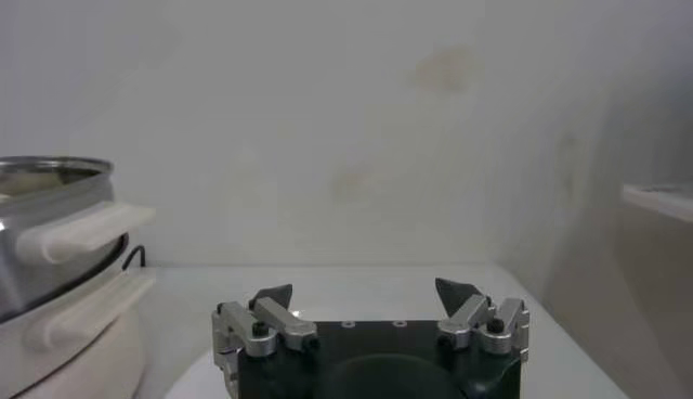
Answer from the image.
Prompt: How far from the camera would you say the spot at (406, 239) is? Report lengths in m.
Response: About 0.615 m.

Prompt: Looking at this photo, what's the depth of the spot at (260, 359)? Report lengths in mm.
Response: About 138 mm.

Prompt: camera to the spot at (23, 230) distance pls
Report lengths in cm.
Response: About 22.5 cm.

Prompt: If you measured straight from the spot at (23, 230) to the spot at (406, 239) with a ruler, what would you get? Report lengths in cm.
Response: About 49.7 cm.

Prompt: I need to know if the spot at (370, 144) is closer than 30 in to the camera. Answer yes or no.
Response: Yes.

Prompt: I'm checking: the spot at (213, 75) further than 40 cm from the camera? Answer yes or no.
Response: Yes.

